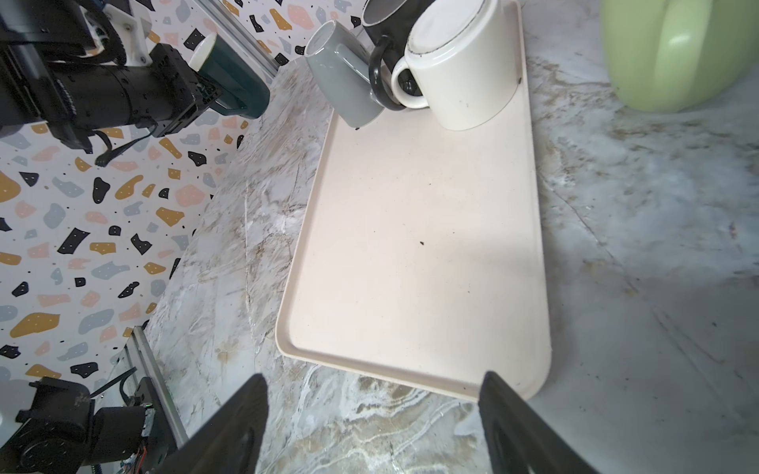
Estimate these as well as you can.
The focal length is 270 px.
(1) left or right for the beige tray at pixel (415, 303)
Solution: right
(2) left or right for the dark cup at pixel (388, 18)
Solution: right
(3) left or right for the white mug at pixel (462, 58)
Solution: right
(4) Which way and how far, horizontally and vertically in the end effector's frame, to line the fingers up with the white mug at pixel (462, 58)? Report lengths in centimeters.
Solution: right: 7 cm, then up: 11 cm
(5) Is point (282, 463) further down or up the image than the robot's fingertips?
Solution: down
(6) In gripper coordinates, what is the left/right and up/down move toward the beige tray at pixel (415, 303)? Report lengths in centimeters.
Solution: right: 3 cm, then down: 6 cm
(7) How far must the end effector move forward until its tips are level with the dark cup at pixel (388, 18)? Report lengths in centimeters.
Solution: approx. 25 cm
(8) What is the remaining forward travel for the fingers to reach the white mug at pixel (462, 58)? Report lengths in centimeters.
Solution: approx. 18 cm
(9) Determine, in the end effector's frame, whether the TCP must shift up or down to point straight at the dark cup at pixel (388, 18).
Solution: up
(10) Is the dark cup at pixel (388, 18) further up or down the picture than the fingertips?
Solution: up
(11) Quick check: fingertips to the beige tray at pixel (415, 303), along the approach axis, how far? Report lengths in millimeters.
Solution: approx. 119 mm
